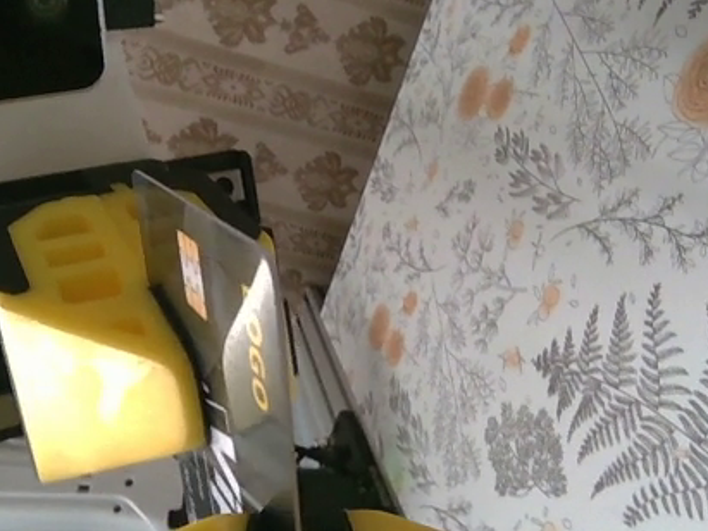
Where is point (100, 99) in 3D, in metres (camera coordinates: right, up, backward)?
(-0.063, 0.041, -0.162)

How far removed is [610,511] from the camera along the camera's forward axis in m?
0.31

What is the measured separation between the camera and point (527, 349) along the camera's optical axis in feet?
1.26

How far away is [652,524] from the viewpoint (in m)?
0.29

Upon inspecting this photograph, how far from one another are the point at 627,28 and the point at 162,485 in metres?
0.39

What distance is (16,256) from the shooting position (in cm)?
11.6

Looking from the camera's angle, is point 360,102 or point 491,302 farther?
point 360,102

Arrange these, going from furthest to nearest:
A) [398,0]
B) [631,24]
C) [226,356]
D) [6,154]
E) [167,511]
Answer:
[398,0]
[167,511]
[631,24]
[6,154]
[226,356]

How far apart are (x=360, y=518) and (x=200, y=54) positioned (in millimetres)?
628

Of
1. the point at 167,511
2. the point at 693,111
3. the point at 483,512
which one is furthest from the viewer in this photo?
the point at 167,511

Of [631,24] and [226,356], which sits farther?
[631,24]

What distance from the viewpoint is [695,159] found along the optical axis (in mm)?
308

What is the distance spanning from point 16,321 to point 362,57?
630mm

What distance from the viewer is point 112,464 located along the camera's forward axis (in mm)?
106

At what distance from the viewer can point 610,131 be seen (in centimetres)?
36.1

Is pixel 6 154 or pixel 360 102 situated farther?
pixel 360 102

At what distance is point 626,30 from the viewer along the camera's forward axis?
1.203 feet

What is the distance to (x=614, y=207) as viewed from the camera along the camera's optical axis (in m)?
0.35

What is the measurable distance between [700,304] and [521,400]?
0.398 feet

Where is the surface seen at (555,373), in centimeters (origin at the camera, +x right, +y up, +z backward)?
(10.4, -5.6, -36.0)

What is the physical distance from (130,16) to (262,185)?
56.0cm

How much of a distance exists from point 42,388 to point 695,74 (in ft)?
1.03

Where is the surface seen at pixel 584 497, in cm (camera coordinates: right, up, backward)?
(10.8, -10.9, -32.3)
